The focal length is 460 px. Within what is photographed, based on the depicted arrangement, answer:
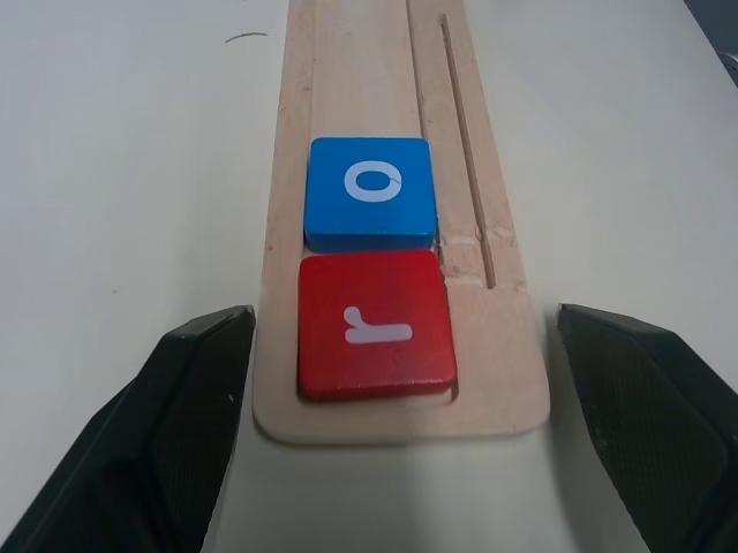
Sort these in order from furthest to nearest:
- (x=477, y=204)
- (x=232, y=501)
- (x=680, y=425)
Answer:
(x=477, y=204), (x=232, y=501), (x=680, y=425)

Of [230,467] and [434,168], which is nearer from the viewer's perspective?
[230,467]

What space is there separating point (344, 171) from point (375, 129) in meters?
0.020

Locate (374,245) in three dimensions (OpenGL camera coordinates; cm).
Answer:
(0.1, 0.8, -10.4)

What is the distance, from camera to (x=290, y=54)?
0.146 metres

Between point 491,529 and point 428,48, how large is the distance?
136 millimetres

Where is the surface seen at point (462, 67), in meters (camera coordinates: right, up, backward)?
(0.030, 0.069, -0.145)

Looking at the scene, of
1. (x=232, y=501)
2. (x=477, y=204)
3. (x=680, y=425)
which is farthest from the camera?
(x=477, y=204)

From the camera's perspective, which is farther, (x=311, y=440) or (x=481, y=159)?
(x=481, y=159)

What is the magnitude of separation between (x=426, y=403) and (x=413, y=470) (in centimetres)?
1.5

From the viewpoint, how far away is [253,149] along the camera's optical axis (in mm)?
139

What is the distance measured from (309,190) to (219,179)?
0.036 m

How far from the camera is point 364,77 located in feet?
0.449

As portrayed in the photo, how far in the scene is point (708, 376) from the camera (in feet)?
0.214

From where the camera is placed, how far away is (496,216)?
11.6 centimetres

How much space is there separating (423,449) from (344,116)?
0.295ft

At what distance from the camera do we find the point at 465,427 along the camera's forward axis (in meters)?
0.088

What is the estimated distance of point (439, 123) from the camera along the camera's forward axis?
0.136 metres

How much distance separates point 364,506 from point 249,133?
0.368 ft

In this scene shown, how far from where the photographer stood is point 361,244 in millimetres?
104

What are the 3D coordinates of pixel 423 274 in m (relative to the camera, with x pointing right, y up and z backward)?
(0.011, 0.001, -0.096)

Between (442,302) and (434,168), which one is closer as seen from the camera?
(442,302)

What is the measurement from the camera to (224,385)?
0.078 metres
